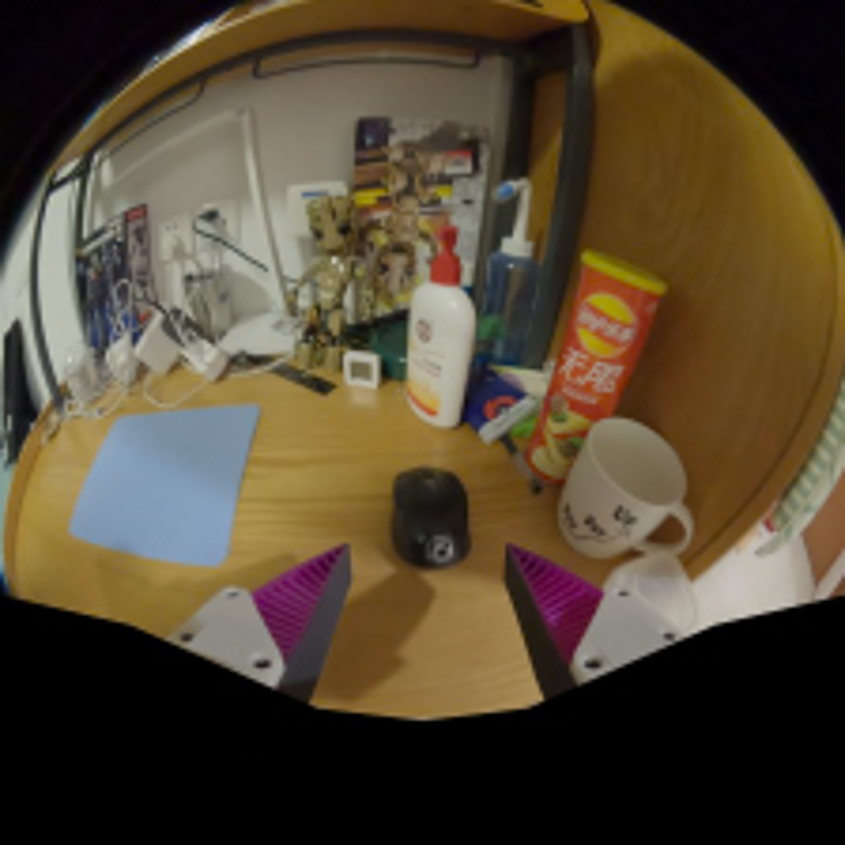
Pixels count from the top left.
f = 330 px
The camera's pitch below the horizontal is 40°.
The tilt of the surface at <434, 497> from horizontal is 8°.
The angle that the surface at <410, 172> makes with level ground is 89°.
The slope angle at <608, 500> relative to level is 89°.
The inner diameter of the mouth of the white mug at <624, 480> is 87 millimetres.
